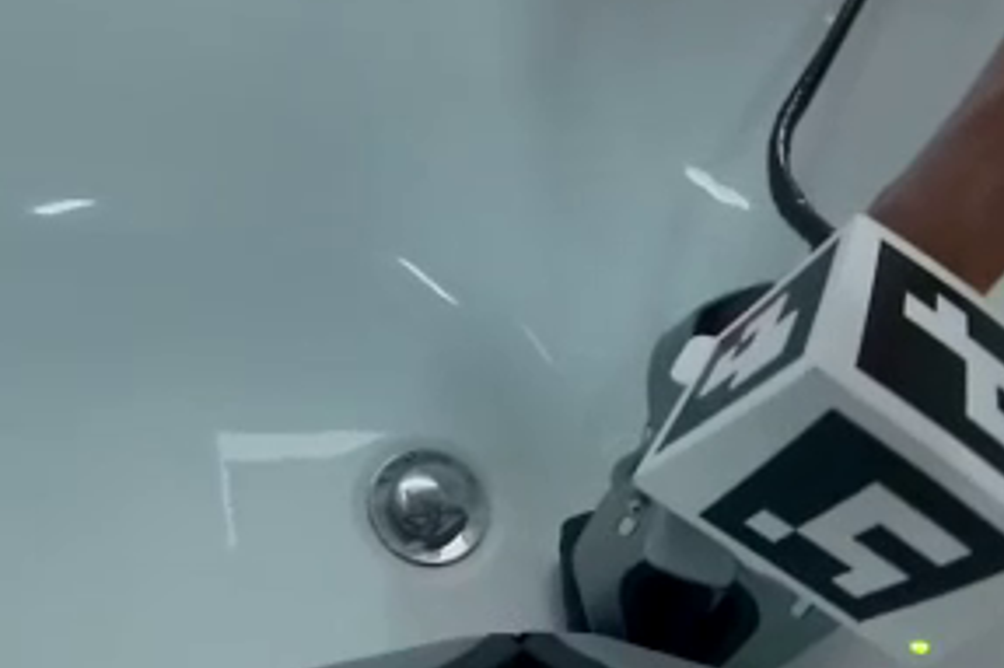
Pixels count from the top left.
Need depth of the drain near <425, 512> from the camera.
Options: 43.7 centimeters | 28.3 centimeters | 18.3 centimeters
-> 28.3 centimeters
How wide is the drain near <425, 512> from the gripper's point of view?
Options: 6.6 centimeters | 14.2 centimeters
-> 6.6 centimeters
